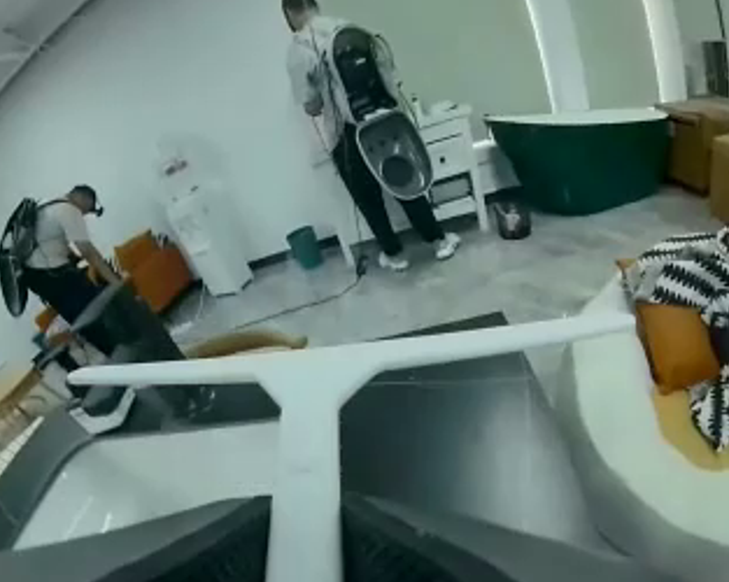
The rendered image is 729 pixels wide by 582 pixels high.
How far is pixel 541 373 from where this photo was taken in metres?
1.185

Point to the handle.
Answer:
(299,508)

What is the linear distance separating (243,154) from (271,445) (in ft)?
8.581

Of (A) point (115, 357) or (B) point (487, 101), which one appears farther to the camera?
(B) point (487, 101)

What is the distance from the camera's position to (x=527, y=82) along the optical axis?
7.625 feet

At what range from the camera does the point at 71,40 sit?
1917 mm

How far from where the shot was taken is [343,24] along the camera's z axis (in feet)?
4.792

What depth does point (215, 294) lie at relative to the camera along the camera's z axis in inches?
108.77

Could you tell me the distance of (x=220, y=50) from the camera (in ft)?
6.979

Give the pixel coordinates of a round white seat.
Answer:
[727,508]

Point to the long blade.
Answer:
(357, 357)

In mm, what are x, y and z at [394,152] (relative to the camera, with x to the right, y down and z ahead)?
(156, -670, 1678)

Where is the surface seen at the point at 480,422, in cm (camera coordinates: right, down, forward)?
(9.8, 10.6, 27.7)

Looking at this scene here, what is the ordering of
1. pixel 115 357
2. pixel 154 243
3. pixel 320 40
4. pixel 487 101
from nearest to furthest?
pixel 115 357 → pixel 320 40 → pixel 487 101 → pixel 154 243

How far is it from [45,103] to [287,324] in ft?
9.623

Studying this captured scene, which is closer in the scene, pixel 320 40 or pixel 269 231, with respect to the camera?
pixel 320 40

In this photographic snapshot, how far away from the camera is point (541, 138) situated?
1898 millimetres

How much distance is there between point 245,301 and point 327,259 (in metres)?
0.701

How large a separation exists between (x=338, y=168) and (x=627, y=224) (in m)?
1.669

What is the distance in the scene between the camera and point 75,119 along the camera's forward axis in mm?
2237
